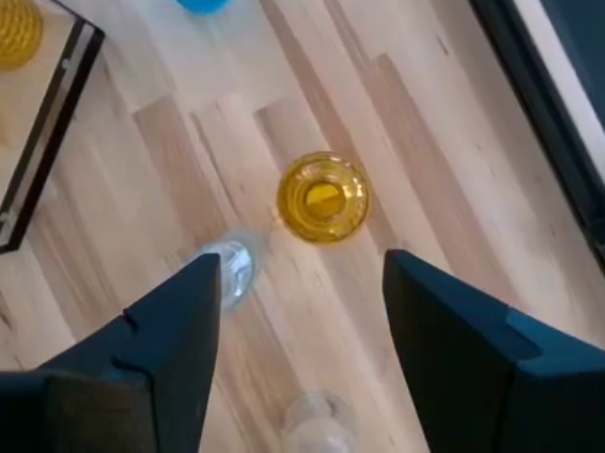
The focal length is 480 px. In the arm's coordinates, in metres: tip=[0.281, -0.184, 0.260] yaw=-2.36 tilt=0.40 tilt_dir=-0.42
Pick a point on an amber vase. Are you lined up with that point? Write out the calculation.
Amber vase: pixel (322, 201)
Spot straight below the gripper: (319, 224)
Gap right in the image ~ 0.001 m
Gap up in the image ~ 0.013 m
Image right, in the arm's axes = (cos(yaw), sin(yaw)) = (cos(-2.36), sin(-2.36)) = (-0.710, -0.704)
Image up, in the arm's axes = (-sin(yaw), cos(yaw)) = (0.704, -0.710)
Move = gap right * image right + gap up * image up = 0.001 * (-0.710, -0.704) + 0.013 * (0.704, -0.710) = (0.008, -0.010) m
New position = tip + move = (0.281, -0.184) + (0.008, -0.010) = (0.289, -0.194) m
Distance to move = sqrt(0.008**2 + (-0.010)**2) = 0.013 m
Lined up (within 0.02 m)? 0.013 < 0.02, so yes
